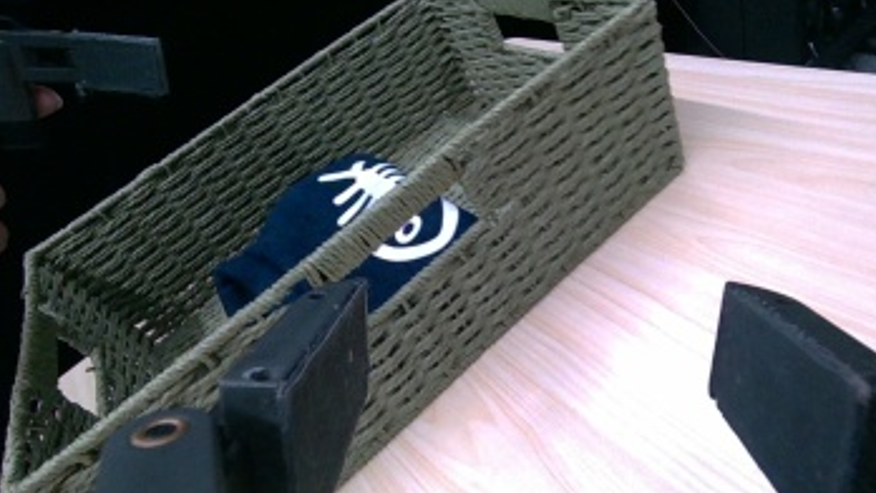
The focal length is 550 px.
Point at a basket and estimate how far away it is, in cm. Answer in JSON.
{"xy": [529, 132], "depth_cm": 28.8}
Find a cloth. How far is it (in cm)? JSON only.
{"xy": [323, 202], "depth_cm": 40.9}
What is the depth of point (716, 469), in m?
0.236
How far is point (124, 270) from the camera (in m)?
0.429
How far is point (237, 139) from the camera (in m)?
0.441
